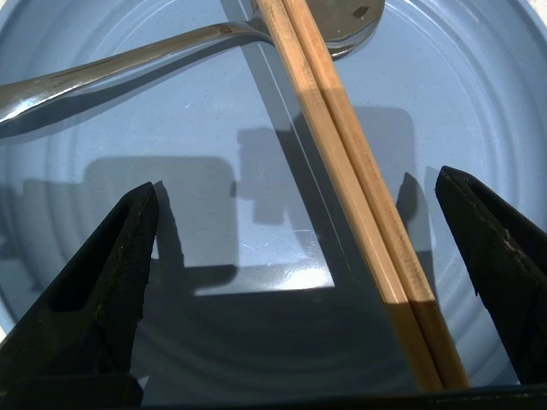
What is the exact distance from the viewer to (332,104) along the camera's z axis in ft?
0.350

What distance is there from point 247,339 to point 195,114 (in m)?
0.085

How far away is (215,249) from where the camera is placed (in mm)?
132

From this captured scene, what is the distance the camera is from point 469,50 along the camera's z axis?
148mm

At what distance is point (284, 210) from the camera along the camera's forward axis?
0.137 m

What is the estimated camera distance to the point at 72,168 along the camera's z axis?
13.4 cm

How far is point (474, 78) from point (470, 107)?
0.013m

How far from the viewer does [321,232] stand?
0.136m

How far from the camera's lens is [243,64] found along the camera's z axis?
5.78 inches

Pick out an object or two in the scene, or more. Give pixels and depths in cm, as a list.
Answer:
- light-blue plate (113,143): 13.7 cm
- metal spoon (57,86): 12.2 cm

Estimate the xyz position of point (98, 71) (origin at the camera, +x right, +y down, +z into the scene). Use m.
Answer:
(-0.060, -0.046, 0.127)

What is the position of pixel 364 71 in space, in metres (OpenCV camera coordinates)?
(0.037, -0.054, 0.149)

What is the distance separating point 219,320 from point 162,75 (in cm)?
9.4

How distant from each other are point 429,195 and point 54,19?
14.9cm

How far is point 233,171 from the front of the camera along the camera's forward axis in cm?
13.9
